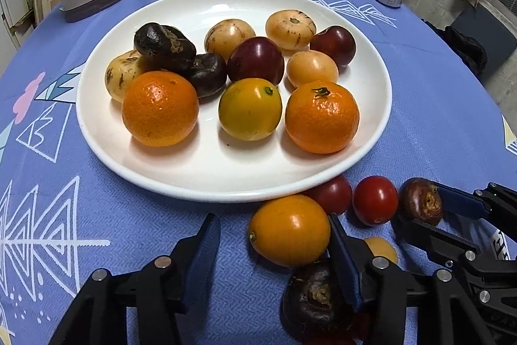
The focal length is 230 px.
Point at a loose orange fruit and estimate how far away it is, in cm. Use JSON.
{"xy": [289, 229], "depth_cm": 9.4}
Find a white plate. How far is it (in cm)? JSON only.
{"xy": [377, 85], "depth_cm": 16.4}
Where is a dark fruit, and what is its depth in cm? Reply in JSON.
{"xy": [315, 296], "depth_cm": 9.1}
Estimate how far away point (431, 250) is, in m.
0.101
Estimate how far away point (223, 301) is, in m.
0.103
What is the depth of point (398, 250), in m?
0.129
